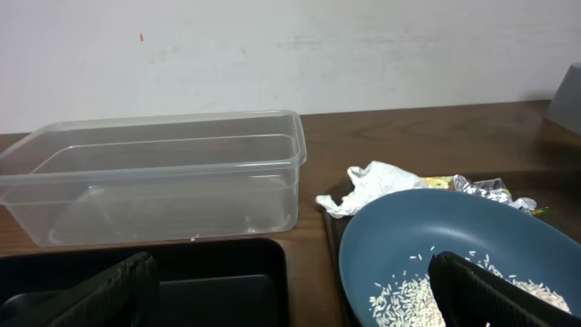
### How far forward along the approach axis does the dark-blue bowl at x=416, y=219 sit relative to the gripper's fingertips? No need to be exact. Don't use digits.
Eighteen centimetres.

### Need the left-right offset of the dark-blue bowl wrt the fingertips. No need to be exact. Don't use digits.
Thirteen centimetres right.

